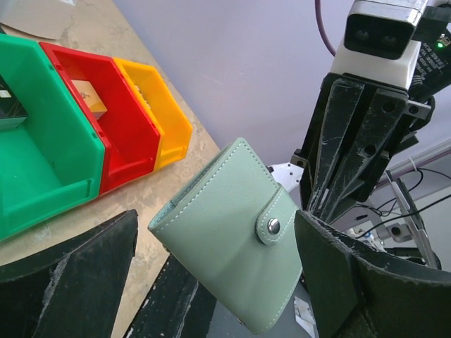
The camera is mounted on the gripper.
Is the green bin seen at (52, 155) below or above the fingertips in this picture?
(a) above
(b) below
a
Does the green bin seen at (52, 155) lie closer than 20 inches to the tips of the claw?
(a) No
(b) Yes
b
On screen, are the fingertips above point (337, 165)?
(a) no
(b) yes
a
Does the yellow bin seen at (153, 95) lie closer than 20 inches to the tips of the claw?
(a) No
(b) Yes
b
